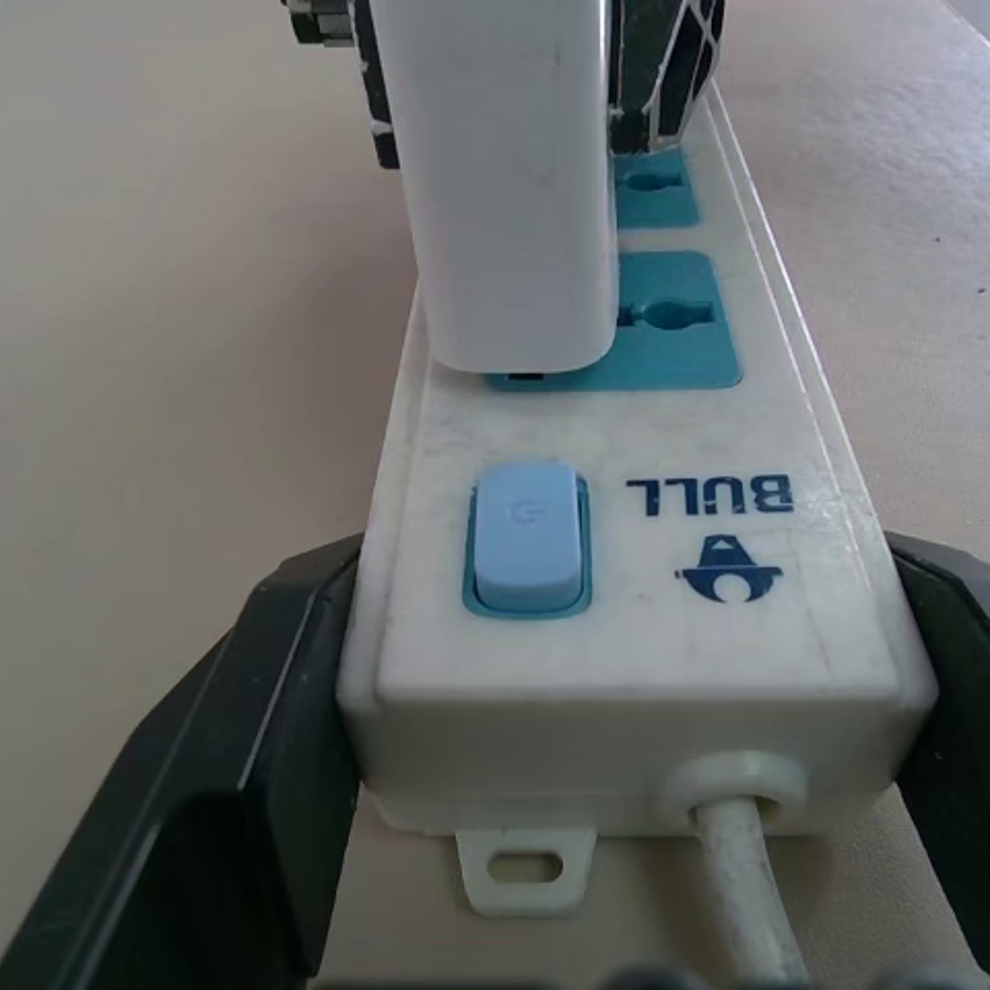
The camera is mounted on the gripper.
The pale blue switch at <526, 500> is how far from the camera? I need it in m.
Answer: approximately 0.088 m
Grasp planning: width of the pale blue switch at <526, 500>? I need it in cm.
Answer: approximately 1.1 cm
